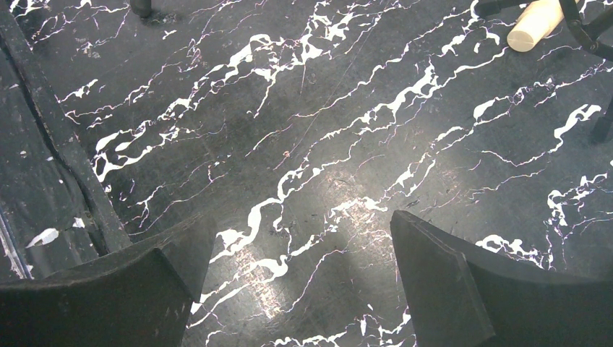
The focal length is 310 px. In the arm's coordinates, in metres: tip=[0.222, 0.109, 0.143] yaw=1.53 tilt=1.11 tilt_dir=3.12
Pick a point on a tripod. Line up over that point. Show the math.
Tripod: at (586, 32)
Where the gripper would land: (309, 233)
Gap right in the picture ≈ 0.253 m
Gap up in the picture ≈ 0.172 m
Picture right, in the arm's axes = (cos(yaw), sin(yaw)) = (cos(1.53), sin(1.53)) = (0.041, 0.999)
Picture up, in the arm's axes = (-sin(yaw), cos(yaw)) = (-0.999, 0.041)
Move = gap right × picture right + gap up × picture up = 0.253 × (0.041, 0.999) + 0.172 × (-0.999, 0.041) = (-0.161, 0.260) m
New position = tip + move = (0.222, 0.109) + (-0.161, 0.260) = (0.061, 0.369) m
Distance to move = √((-0.161)² + 0.260²) = 0.306 m
Lined up already (within 0.02 m)? 0.306 ≥ 0.02, so no
